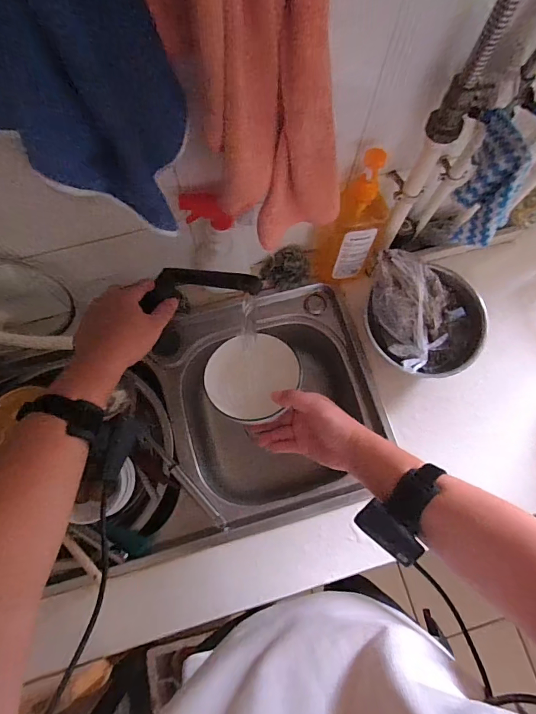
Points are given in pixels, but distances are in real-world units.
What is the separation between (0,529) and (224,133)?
1.252ft

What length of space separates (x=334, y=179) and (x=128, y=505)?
577 mm

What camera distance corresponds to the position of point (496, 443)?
2.318ft

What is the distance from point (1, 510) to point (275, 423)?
329 millimetres

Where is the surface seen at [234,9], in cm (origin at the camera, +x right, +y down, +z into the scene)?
(-2.4, -25.2, 28.8)

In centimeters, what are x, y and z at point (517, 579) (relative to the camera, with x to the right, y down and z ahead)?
(22.0, 19.7, 35.1)

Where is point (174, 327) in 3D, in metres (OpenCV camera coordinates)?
(-0.170, -0.054, 0.719)

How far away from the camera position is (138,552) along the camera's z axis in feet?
2.02

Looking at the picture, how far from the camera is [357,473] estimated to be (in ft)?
1.55

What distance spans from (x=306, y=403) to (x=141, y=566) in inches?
14.80

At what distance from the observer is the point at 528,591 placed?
34.3cm

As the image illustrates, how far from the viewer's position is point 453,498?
401 mm

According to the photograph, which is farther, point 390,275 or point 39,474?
point 390,275

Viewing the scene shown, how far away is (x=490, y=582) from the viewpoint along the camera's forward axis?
1.202 feet

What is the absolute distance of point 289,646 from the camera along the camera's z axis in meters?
0.33

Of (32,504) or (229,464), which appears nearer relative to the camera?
(32,504)

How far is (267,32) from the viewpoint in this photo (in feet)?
1.02

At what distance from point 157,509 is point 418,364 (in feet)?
1.60

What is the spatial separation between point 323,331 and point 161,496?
410mm

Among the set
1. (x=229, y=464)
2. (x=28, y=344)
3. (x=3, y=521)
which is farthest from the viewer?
(x=229, y=464)

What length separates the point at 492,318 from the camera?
28.92 inches

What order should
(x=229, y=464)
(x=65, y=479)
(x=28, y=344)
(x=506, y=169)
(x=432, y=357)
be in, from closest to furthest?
(x=65, y=479)
(x=506, y=169)
(x=28, y=344)
(x=432, y=357)
(x=229, y=464)

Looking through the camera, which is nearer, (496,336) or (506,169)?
(506,169)
